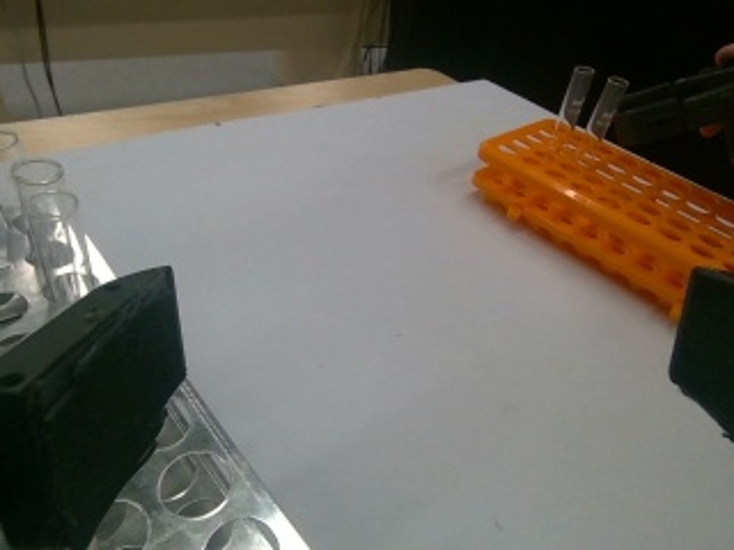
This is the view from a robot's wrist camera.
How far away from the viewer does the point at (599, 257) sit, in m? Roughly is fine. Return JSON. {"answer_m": 0.36}
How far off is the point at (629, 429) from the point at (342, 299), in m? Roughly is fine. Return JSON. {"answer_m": 0.18}
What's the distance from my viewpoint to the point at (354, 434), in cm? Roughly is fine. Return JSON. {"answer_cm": 24}
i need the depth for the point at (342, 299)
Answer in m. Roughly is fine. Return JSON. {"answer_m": 0.31}
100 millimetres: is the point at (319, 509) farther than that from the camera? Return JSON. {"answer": true}
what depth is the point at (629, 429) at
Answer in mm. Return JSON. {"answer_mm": 266}
